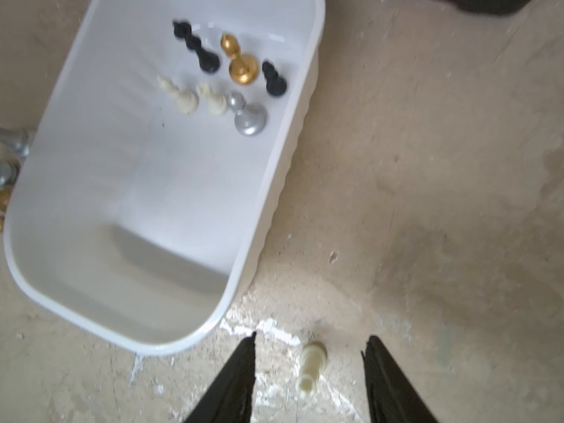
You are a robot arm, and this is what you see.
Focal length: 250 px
Operator: As pictured, are the gripper fingers to the right or the left of the gold pawn at (244, 63)?
Robot: Right.
Operator: Which sideways move, left or right, gets the gripper away from the silver pawn at (251, 116)?
Robot: Right.
